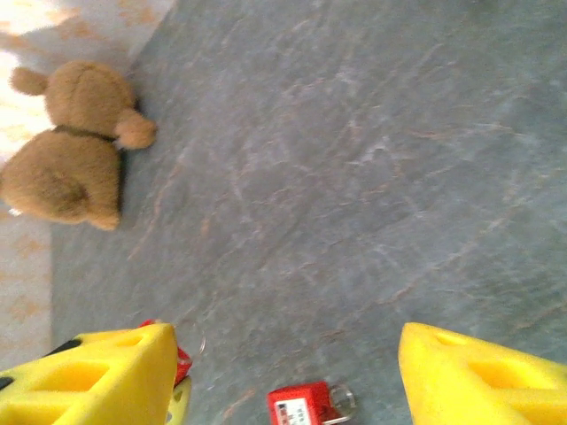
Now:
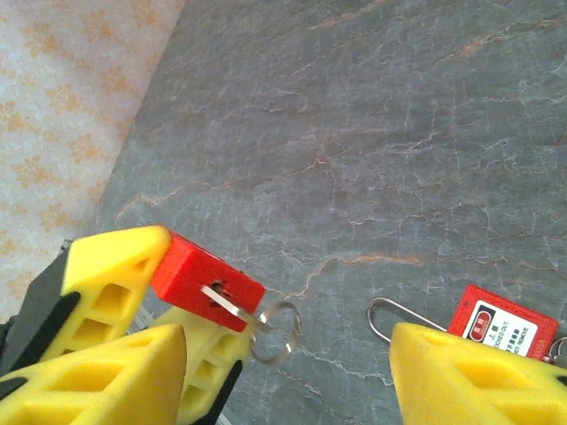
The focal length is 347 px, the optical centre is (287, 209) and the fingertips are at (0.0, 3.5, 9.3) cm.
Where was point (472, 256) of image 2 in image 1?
[272, 365]
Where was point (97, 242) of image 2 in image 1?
out of view
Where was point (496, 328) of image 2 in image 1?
[292, 416]
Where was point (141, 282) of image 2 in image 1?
out of view
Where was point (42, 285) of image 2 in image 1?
out of view
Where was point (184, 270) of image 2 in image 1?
out of view
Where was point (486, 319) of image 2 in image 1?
[285, 413]
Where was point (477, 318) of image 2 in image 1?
[281, 416]
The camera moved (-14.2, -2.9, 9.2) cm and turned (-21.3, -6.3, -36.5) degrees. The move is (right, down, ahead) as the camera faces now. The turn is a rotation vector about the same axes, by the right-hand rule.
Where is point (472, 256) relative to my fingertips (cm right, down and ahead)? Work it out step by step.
Same point in image 1: (272, 365)
Lens distortion: small
Without the rotation = (272, 365) rotated by (21.3, 6.3, 36.5) degrees = (264, 210)
Shift in x = 264 - 472 = -208 px
Pixels from centre = 264 - 287 = -23 px
Depth = (focal length * move right - pixels from centre * move ahead) / shift = (347 * (-14.2) - (-23) * 9.2) / (-208) = (-4927.4 - (-211.6)) / (-208) = -4715.8 / (-208) = 22.7 cm
Right of the camera = (x - centre x) * depth / focal length = (472 - 287) * 22.7 / 347 = 12.1 cm
Down from the camera = (y - centre y) * depth / focal length = (256 - 209) * 22.7 / 347 = 3.1 cm
From the fingertips = (right, down, depth) - fingertips = (12.1, 3.1, 22.7) - (0.0, 3.5, 9.3) = (12.1, -0.4, 13.4) cm
Would the fingertips close on that exact spot? no
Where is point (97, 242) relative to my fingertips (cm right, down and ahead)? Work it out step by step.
Same point in image 1: out of view, so can't triangulate
Depth ≈ 13.0 cm
Right of the camera = (x - centre x) * depth / focal length = (97 - 287) * 13.0 / 347 = -7.1 cm
Down from the camera = (y - centre y) * depth / focal length = (242 - 209) * 13.0 / 347 = 1.2 cm
From the fingertips = (right, down, depth) - fingertips = (-7.1, 1.2, 13.0) - (0.0, 3.5, 9.3) = (-7.1, -2.3, 3.7) cm
Would the fingertips close on that exact spot? no
